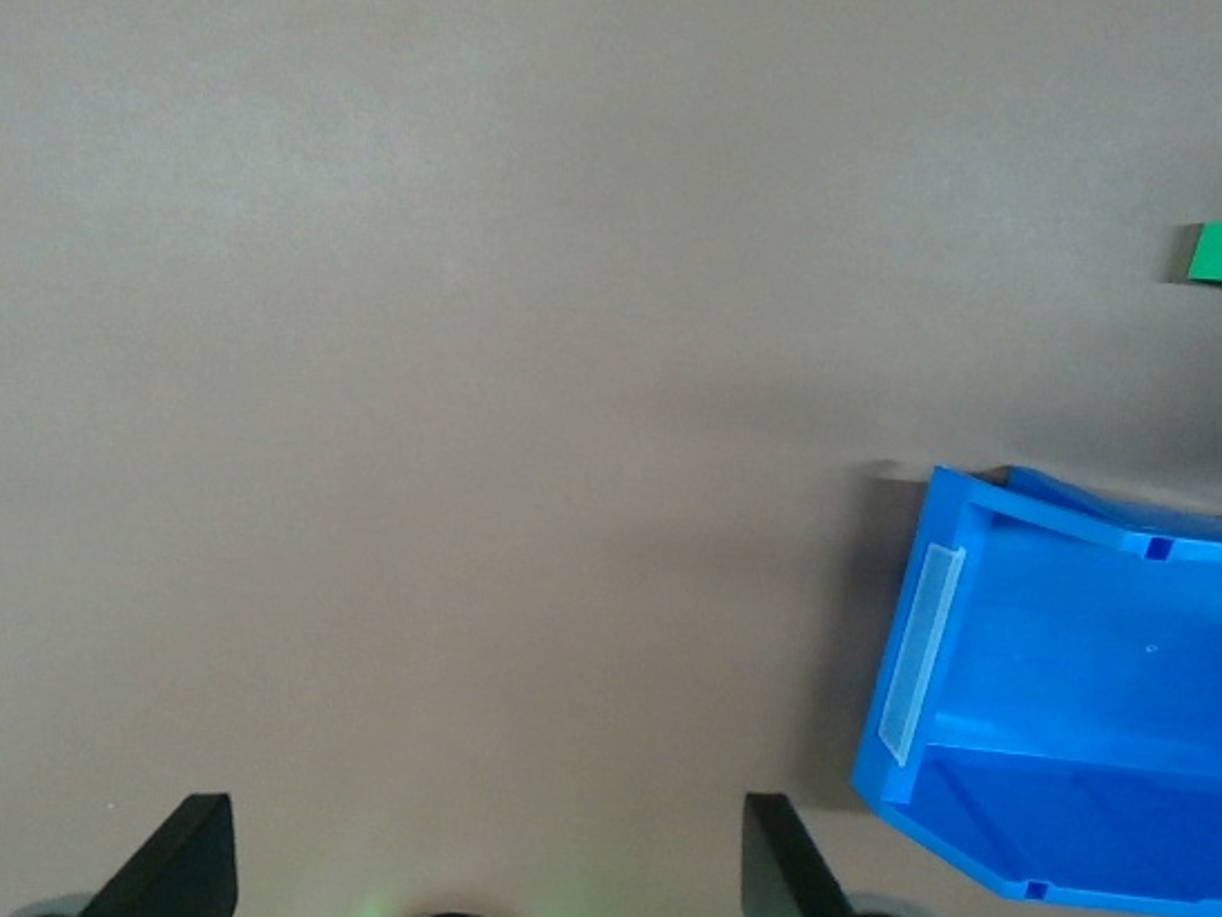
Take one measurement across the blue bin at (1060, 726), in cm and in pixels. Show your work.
Physical size ≈ 25.6 cm
Edge pixels: (1046, 899), (1094, 496)
Size in the image = √((1094 − 1046)² + (899 − 496)²) = 406 px
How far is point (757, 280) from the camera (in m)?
0.570
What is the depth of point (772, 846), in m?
0.129
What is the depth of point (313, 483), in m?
0.621
